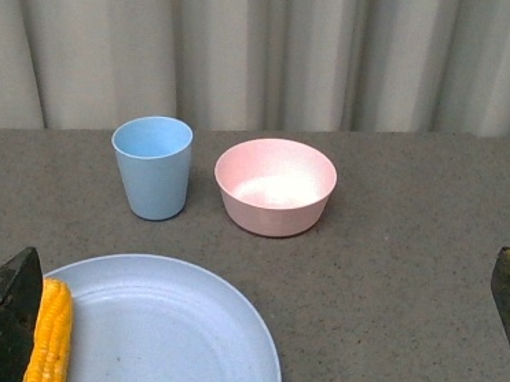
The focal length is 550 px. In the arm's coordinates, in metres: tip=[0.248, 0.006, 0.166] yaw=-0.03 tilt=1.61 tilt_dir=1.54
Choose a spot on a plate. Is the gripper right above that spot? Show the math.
Plate: at (162, 360)
Where the gripper would land: below the picture
Gap right in the picture ≈ -0.049 m
Gap up in the picture ≈ 0.201 m
Picture right, in the arm's axes = (cos(yaw), sin(yaw)) = (cos(-0.03), sin(-0.03)) = (1.000, -0.030)
Picture up, in the arm's axes = (-sin(yaw), cos(yaw)) = (0.030, 1.000)
Move = gap right · picture right + gap up · picture up = -0.049 · (1.000, -0.030) + 0.201 · (0.030, 1.000) = (-0.043, 0.202) m
Target = tip + move = (0.248, 0.006) + (-0.043, 0.202) = (0.205, 0.208) m
Length of the move = √((-0.043)² + 0.202²) = 0.207 m
Lined up (within 0.02 m)? 0.207 ≥ 0.02, so no
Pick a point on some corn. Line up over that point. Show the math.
Corn: at (40, 379)
Where the gripper would land: below the picture
Gap right in the picture ≈ -0.121 m
Gap up in the picture ≈ 0.155 m
Picture right, in the arm's axes = (cos(yaw), sin(yaw)) = (cos(-0.03), sin(-0.03)) = (1.000, -0.030)
Picture up, in the arm's axes = (-sin(yaw), cos(yaw)) = (0.030, 1.000)
Move = gap right · picture right + gap up · picture up = -0.121 · (1.000, -0.030) + 0.155 · (0.030, 1.000) = (-0.116, 0.159) m
Target = tip + move = (0.248, 0.006) + (-0.116, 0.159) = (0.132, 0.165) m
Length of the move = √((-0.116)² + 0.159²) = 0.197 m
Already lined up (within 0.02 m)? 0.197 ≥ 0.02, so no
